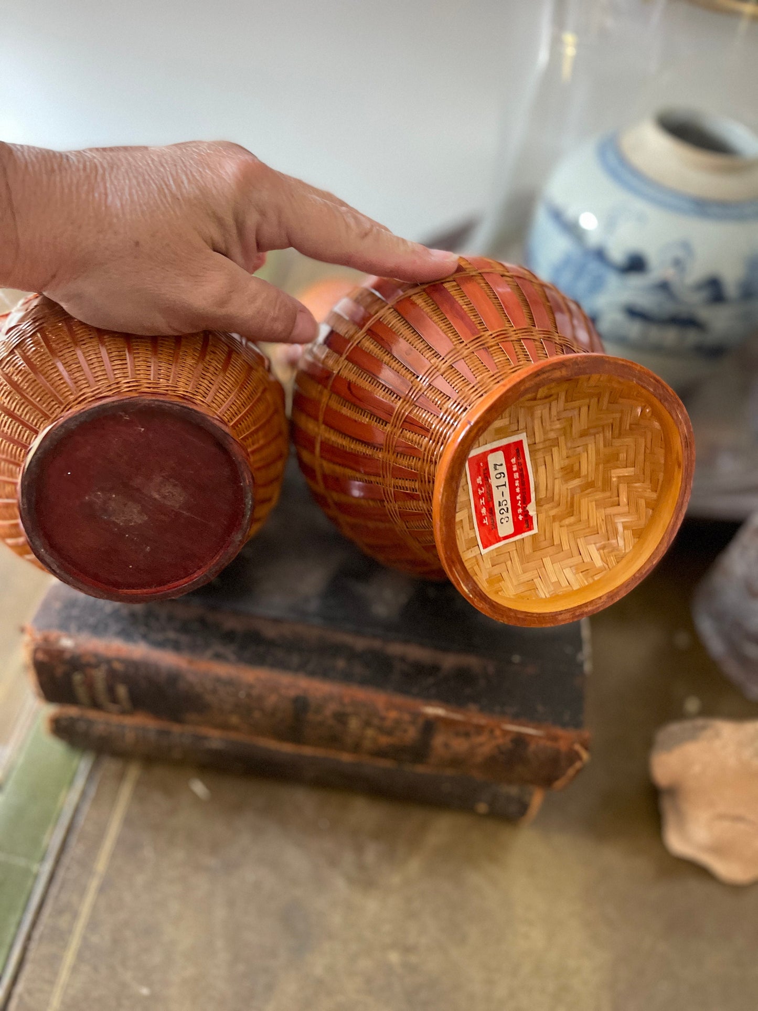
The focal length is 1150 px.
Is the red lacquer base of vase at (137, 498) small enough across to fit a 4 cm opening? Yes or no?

No.

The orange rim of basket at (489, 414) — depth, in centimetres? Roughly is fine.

Roughly 37 cm.

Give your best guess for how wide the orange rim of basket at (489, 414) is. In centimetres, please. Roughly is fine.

Roughly 10 cm.

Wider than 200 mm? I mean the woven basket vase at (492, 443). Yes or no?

No.

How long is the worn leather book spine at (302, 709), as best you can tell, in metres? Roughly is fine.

Roughly 0.24 m.

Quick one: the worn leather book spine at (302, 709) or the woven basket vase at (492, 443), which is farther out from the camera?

The worn leather book spine.

